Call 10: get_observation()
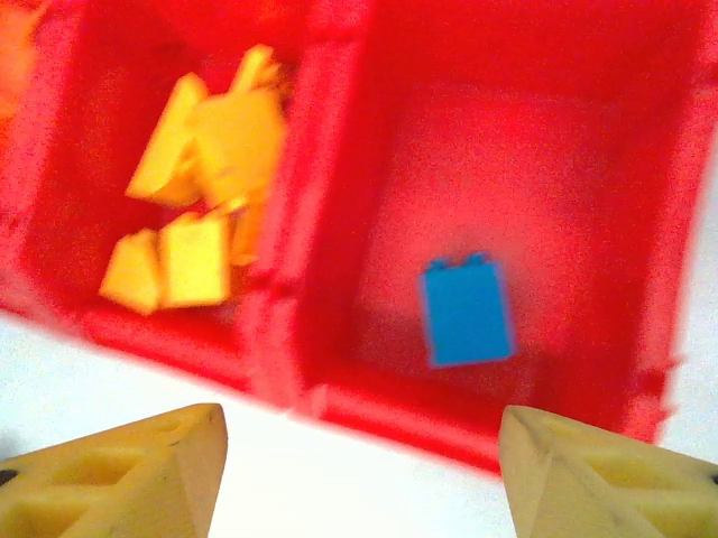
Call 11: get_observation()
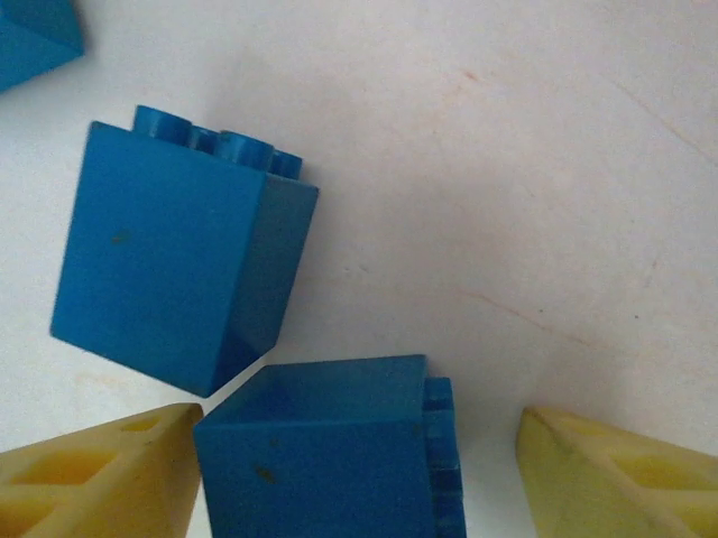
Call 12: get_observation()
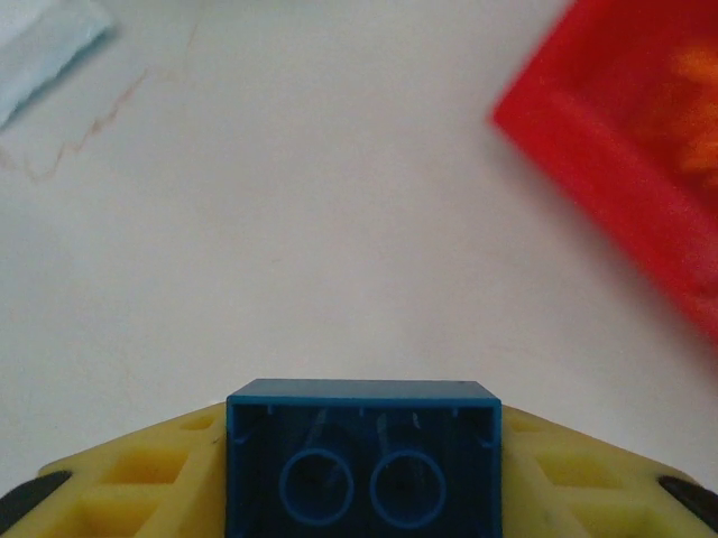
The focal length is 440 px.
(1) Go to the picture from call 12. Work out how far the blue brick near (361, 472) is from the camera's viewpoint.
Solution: 3.1 in
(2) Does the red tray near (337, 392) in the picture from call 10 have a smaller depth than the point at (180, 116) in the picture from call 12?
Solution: yes
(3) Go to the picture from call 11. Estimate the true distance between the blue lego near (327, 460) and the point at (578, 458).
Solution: 1.6 in
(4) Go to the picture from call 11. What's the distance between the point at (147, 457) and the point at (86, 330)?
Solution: 0.9 in
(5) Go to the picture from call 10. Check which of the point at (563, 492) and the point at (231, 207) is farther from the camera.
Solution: the point at (231, 207)
